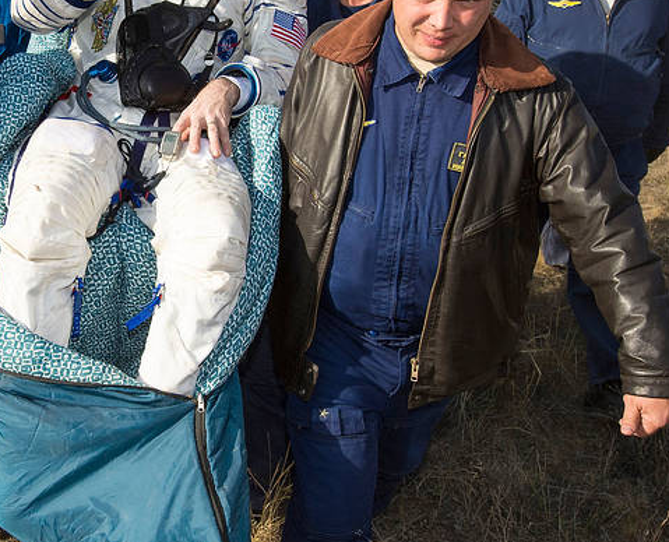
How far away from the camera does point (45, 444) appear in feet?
7.18

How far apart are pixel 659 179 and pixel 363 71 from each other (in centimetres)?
468

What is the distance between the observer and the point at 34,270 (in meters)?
2.22

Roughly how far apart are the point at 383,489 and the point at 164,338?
1079 millimetres

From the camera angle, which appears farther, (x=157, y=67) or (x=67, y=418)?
(x=157, y=67)

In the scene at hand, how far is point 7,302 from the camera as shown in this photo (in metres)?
2.21

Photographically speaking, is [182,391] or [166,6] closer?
[182,391]

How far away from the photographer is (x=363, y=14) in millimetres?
2388

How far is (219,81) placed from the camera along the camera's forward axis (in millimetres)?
2573

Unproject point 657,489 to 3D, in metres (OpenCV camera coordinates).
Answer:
(1.25, 0.85, 3.62)

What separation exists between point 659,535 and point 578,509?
0.29 m

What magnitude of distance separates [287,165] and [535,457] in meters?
1.89

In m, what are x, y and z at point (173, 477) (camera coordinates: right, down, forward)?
(-0.39, 0.50, 2.13)

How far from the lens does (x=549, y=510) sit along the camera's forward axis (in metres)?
3.46

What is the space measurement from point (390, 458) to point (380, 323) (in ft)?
1.77

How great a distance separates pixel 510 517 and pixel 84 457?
1.76m

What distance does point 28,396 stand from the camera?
215 centimetres

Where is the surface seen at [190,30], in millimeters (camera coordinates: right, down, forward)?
(-460, -768, 2718)

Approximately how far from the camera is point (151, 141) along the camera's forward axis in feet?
8.72

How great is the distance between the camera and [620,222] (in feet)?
7.33
